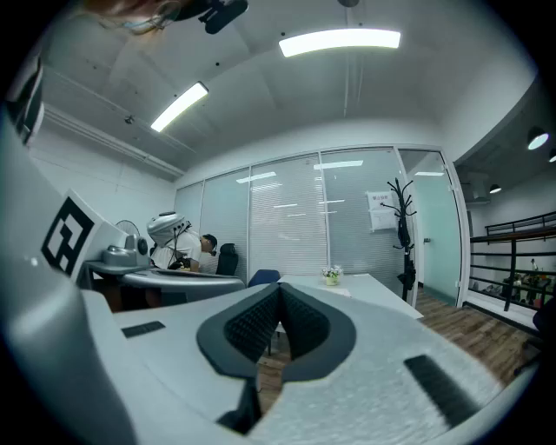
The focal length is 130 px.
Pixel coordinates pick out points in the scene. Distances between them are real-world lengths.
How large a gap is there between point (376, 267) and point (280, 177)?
168.1cm

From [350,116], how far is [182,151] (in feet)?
12.777

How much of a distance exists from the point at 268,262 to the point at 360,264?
1128 mm

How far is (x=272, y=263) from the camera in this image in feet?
5.412

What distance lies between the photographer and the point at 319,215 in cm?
156.0

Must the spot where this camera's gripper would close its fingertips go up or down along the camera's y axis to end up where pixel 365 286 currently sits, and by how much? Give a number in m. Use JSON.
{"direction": "down", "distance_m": 0.508}

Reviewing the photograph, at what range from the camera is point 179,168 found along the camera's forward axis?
2.949 m

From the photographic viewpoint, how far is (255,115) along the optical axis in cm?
226.8

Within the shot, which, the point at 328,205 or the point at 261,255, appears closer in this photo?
the point at 328,205

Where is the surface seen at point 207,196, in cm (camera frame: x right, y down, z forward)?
(-136.2, -41.4, 227.1)

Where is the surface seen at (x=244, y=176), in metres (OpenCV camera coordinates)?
(-0.569, -0.684, 2.044)

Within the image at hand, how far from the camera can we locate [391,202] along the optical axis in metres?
1.262

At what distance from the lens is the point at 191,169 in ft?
8.821

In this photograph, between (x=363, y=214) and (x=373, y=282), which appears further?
(x=363, y=214)

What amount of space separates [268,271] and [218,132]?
3142mm

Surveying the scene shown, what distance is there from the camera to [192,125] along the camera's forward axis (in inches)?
88.01

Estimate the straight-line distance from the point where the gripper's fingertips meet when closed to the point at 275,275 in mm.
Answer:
1490

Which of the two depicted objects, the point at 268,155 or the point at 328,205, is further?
the point at 268,155

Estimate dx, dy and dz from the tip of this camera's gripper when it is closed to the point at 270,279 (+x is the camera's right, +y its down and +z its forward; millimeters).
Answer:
(-95, 646, 1320)

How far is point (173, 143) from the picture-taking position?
8.126 ft

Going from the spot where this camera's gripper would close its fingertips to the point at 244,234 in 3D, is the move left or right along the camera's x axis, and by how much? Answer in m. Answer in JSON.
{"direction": "left", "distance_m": 0.499}

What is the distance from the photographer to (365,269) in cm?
127.5

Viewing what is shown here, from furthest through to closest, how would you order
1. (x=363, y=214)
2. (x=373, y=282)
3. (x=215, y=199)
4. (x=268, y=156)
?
(x=215, y=199) → (x=268, y=156) → (x=363, y=214) → (x=373, y=282)

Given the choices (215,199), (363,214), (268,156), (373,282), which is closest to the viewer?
(373,282)

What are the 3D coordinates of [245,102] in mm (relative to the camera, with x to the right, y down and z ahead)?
(-657, -2240, 2001)

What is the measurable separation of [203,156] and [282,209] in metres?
2.348

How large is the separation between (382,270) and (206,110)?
3.945m
